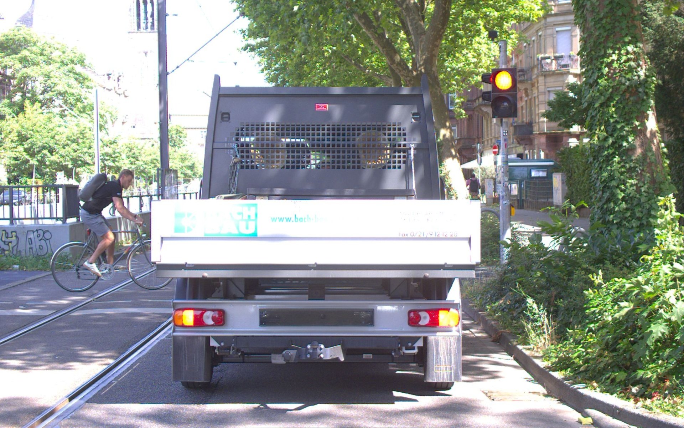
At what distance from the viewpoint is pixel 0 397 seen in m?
8.74

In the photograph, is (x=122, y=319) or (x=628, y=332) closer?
(x=628, y=332)

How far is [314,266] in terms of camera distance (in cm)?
769

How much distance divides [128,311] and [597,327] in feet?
20.6

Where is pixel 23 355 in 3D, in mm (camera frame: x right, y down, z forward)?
(-2829, 1298, 10925)

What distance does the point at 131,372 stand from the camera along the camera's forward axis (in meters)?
9.80

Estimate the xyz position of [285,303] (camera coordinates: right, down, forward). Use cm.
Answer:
(-40, 68, 893)

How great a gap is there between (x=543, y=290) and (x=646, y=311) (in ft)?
14.2

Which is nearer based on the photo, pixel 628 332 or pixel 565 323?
pixel 628 332

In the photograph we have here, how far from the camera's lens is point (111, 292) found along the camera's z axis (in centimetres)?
1723

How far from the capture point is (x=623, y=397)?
7.99m

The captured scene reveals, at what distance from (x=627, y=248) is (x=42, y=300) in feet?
27.8

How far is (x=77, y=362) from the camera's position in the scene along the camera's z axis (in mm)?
10334

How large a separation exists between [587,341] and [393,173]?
2.19 meters

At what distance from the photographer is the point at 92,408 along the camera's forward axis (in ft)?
27.0

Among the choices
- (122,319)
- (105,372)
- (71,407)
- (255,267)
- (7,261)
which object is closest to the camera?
(255,267)

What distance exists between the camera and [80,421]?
25.6ft

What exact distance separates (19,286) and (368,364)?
403 inches

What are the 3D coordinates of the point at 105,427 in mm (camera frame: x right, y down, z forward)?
(-1451, 1345, 7582)

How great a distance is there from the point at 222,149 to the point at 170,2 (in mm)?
27655

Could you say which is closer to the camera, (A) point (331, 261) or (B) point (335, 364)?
(A) point (331, 261)

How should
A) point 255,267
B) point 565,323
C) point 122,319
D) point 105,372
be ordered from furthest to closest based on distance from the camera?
point 122,319 → point 565,323 → point 105,372 → point 255,267

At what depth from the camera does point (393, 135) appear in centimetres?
1009
